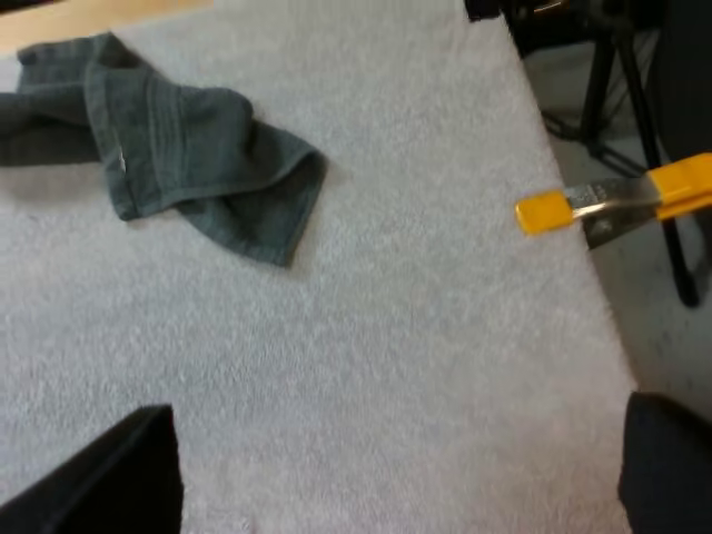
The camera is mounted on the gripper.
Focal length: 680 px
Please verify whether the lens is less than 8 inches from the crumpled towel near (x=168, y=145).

no

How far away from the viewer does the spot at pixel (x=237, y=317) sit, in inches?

approx. 17.4 inches

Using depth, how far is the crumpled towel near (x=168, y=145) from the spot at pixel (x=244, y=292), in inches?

approx. 4.8 inches

